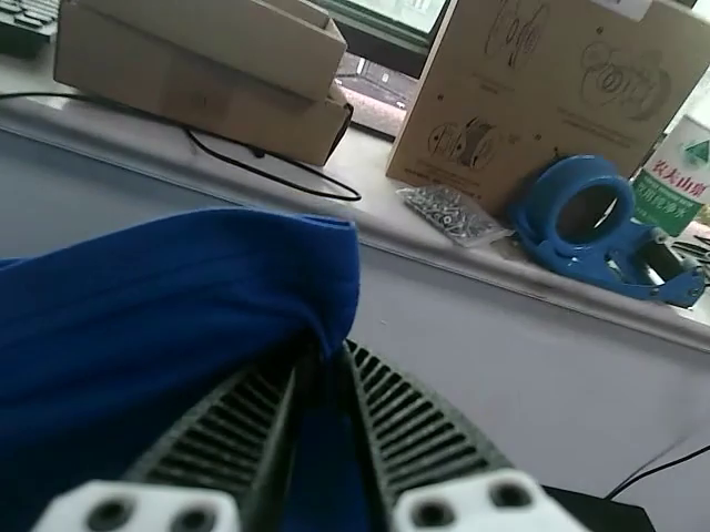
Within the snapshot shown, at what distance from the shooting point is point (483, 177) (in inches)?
17.22

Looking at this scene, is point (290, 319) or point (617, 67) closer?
point (290, 319)

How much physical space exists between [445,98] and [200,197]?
21.2 cm

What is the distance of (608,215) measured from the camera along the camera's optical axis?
0.425m

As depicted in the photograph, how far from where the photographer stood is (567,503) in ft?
1.855

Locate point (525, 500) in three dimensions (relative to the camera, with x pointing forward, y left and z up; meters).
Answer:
(0.076, -0.026, -0.036)

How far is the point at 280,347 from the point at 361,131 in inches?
16.79

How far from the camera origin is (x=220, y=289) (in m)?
0.127

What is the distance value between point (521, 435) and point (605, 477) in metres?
0.119

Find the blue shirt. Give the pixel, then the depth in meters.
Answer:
[166, 321], 0.126 meters

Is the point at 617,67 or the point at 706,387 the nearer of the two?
the point at 617,67

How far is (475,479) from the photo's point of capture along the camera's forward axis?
0.260ft

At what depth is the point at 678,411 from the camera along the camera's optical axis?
20.10 inches

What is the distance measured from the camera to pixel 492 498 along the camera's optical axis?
7.6 centimetres

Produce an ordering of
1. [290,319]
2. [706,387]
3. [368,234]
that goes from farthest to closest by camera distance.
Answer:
[706,387] > [368,234] > [290,319]

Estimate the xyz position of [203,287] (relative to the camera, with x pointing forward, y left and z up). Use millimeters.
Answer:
(126, 37, -7)

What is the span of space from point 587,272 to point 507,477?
0.385m

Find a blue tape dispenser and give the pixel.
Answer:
(598, 227)

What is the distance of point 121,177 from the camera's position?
335 mm

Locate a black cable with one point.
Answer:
(259,173)
